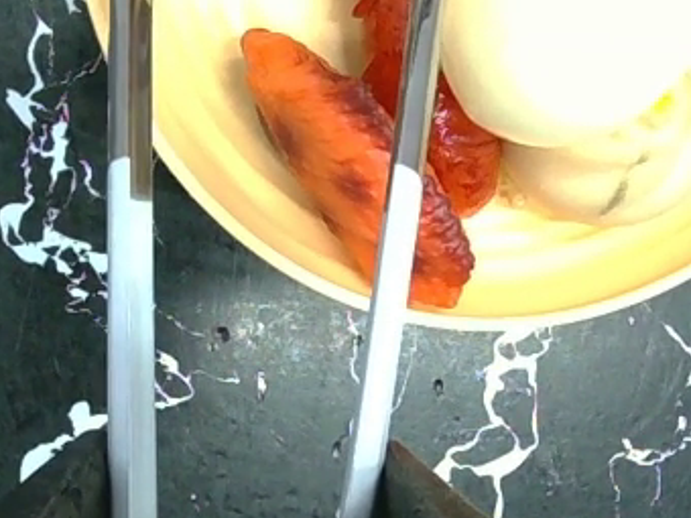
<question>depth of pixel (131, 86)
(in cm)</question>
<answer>~11.9 cm</answer>
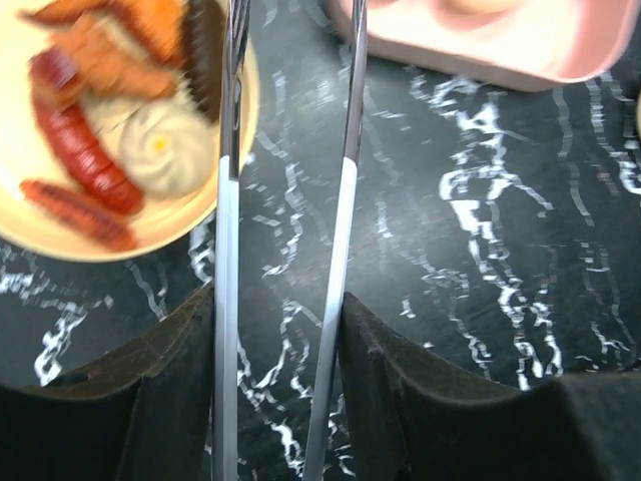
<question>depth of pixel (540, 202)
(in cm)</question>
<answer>~34.4 cm</answer>
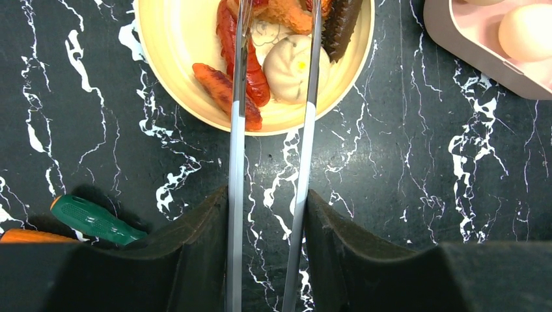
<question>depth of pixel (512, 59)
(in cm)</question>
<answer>~29.2 cm</answer>
